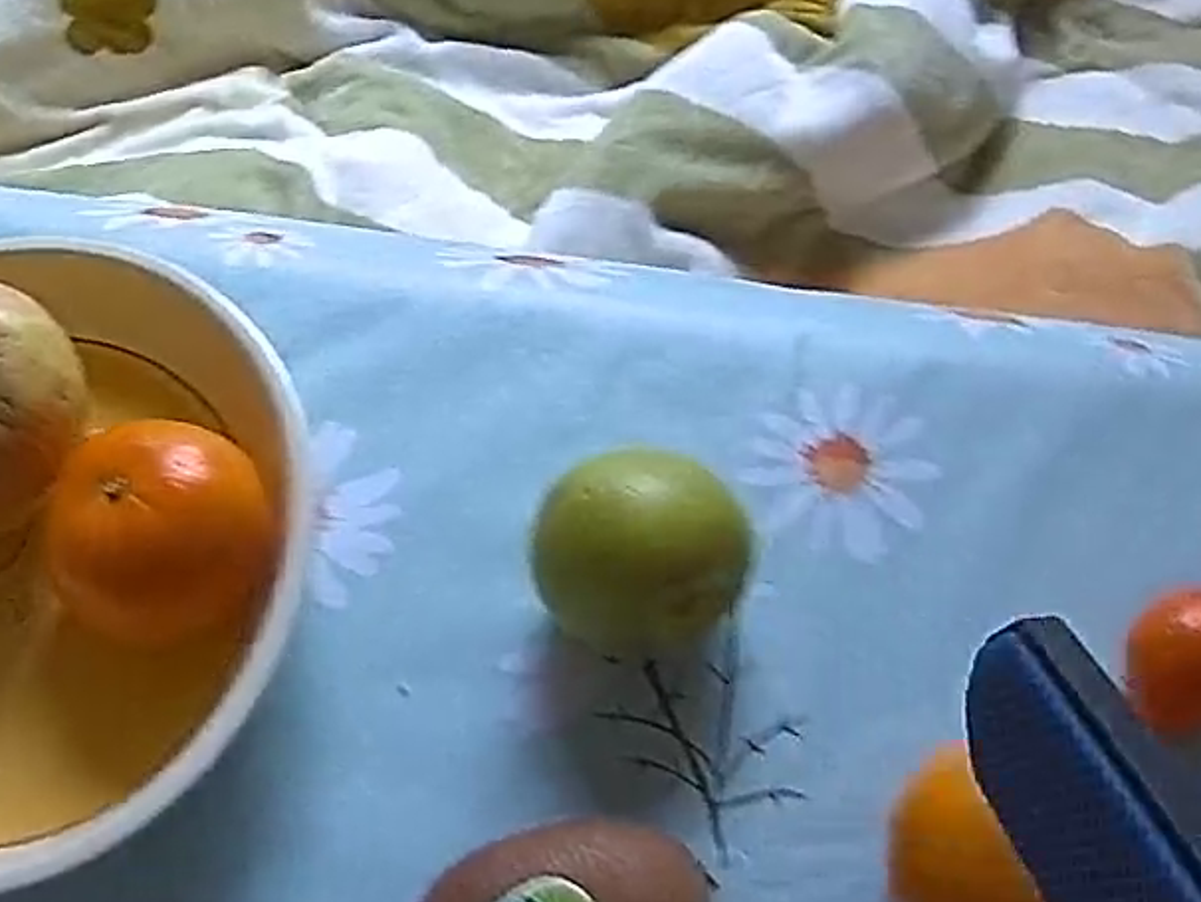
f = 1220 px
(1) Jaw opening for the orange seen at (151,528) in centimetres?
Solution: 5.8 centimetres
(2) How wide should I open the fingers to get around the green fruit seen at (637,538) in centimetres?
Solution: 5.1 centimetres
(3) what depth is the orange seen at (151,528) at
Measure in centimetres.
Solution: 27.5 centimetres
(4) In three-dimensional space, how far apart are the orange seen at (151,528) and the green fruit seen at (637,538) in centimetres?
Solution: 11.2 centimetres
